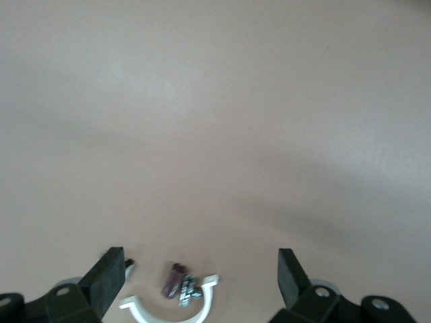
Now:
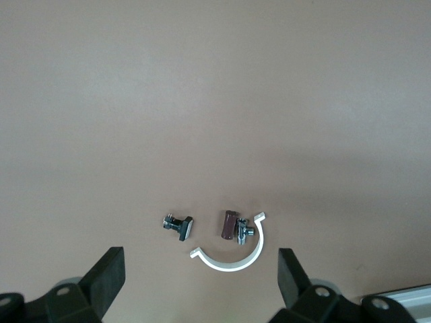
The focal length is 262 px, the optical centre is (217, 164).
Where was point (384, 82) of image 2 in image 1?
[391, 161]
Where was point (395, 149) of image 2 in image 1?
[386, 240]
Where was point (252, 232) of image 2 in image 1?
[199, 294]
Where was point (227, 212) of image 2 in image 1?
[174, 265]
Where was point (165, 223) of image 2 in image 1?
hidden
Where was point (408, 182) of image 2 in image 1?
[392, 280]
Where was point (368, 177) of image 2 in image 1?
[346, 264]
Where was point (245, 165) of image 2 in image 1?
[208, 217]
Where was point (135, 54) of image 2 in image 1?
[107, 58]
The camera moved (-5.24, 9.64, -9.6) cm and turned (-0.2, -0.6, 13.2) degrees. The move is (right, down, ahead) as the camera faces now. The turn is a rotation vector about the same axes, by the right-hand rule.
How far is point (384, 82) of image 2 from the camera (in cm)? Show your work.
Match in image 1: (391, 161)
Lens distortion: small
With the camera's turn undone = (391, 161) rotated by (0.2, 0.6, -13.2) degrees = (390, 120)
Parallax in y = 120 - 82 = 38 px
Pixels from centre = 120 - 164 = -44 px
Depth = (focal length · move down - pixels from centre · move ahead) / parallax = (262 · 9.64 - (-44) · (-9.6)) / 38 = (2525.68 - 422.4) / 38 = 2103.28 / 38 = 55.3 cm
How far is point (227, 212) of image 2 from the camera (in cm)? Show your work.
Match in image 1: (174, 265)
Lens distortion: small
With the camera's turn undone = (174, 265) rotated by (0.2, 0.6, -13.2) degrees = (201, 271)
Parallax in y = 271 - 212 = 59 px
Pixels from centre = 271 - 164 = 107 px
Depth = (focal length · move down - pixels from centre · move ahead) / parallax = (262 · 9.64 - 107 · (-9.6)) / 59 = (2525.68 - (-1027.2)) / 59 = 3552.88 / 59 = 60.2 cm
